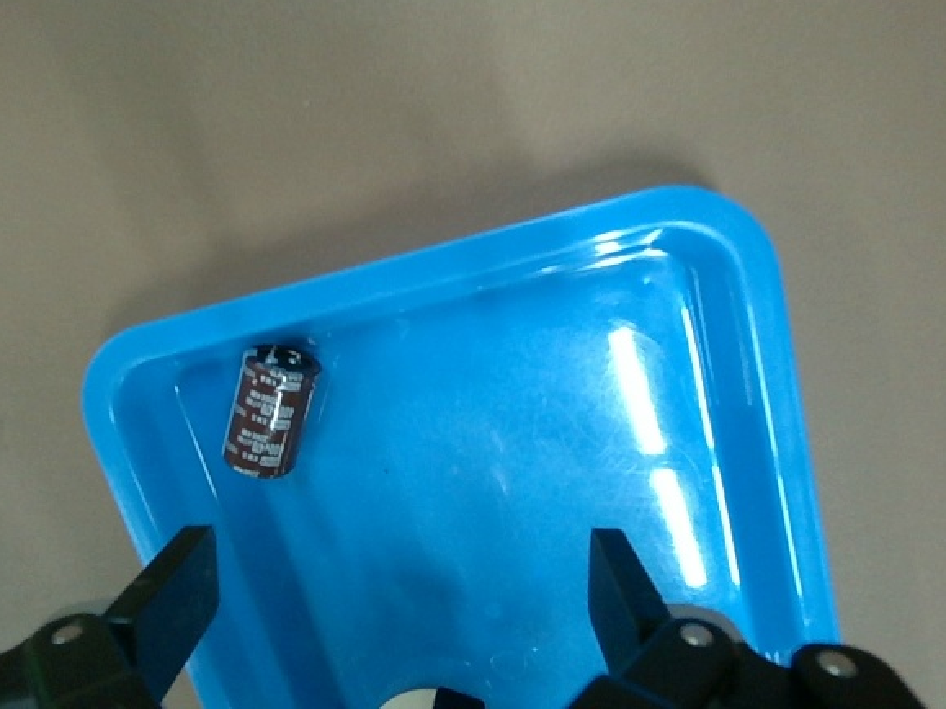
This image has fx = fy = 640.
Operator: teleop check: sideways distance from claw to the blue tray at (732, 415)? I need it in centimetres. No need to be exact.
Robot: 12 centimetres to the right.
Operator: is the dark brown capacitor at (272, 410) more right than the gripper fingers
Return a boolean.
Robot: False
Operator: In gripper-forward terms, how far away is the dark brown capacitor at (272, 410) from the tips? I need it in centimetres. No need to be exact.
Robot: 8 centimetres.
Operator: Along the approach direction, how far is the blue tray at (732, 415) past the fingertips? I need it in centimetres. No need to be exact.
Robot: 8 centimetres.
